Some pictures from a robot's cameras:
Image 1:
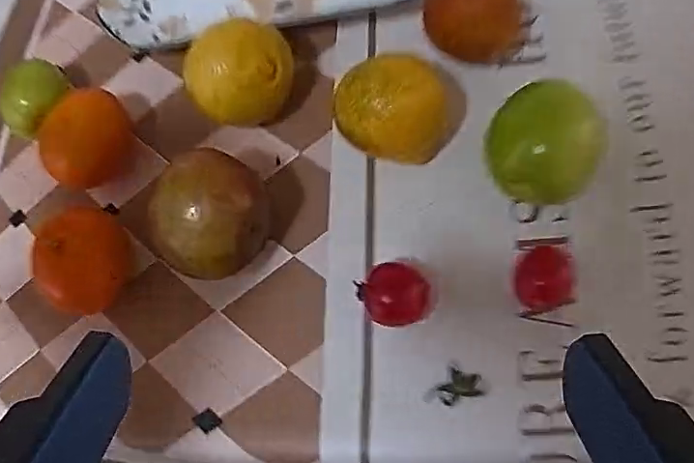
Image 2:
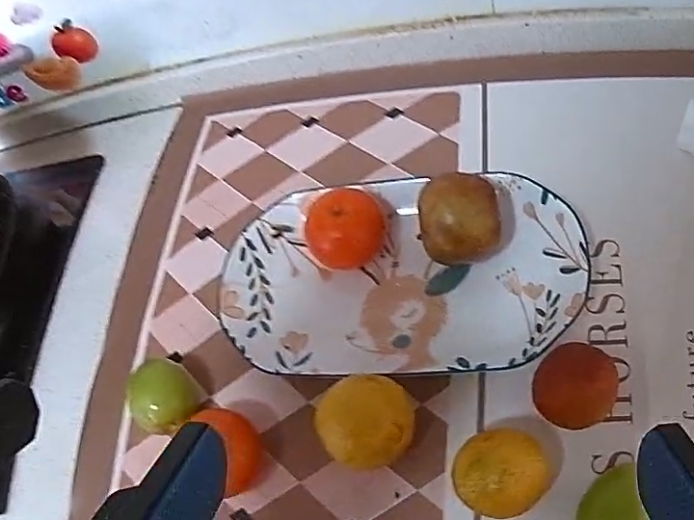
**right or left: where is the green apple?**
left

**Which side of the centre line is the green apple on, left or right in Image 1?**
right

